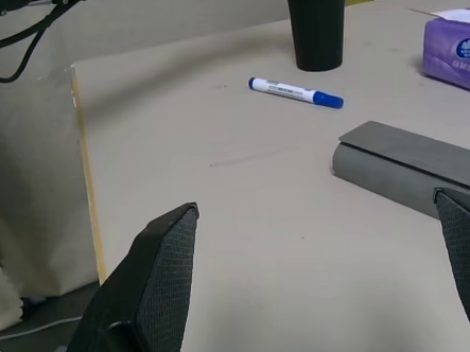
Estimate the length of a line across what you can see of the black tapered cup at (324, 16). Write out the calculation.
True size ≈ 6.4 cm
Endpoints: (291, 16), (344, 16)
Size in the image = 344 − 291 = 53 px
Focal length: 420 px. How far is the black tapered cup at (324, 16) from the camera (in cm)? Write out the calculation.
Distance from the camera = focal length × true size / size in the image = 420 × 6.4 / 53 = 50.7 cm
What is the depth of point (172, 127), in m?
0.431
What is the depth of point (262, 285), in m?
0.245
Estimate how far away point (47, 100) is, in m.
0.986
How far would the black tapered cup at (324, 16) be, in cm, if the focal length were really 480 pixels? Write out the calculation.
Distance from the camera = focal length × true size / size in the image = 480 × 6.4 / 53 = 58.0 cm
